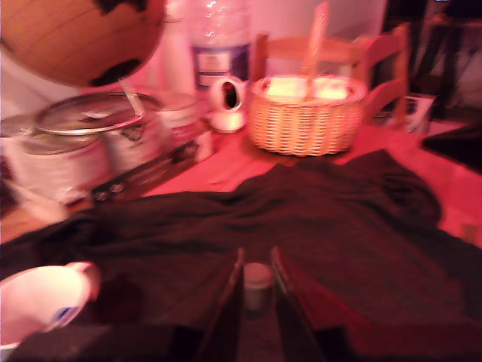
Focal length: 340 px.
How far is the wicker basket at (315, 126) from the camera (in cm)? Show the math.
Actual size ~ 21.8 cm
Opposite edges: (248, 116), (362, 117)
Apparent size = sqrt((362 - 248)**2 + (117 - 116)**2) = 114 px
Depth = focal length * actual size / apparent size = 340 * 21.8 / 114 = 65.0 cm
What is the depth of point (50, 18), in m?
0.39
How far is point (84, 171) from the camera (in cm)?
46.5
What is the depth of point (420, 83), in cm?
251.7
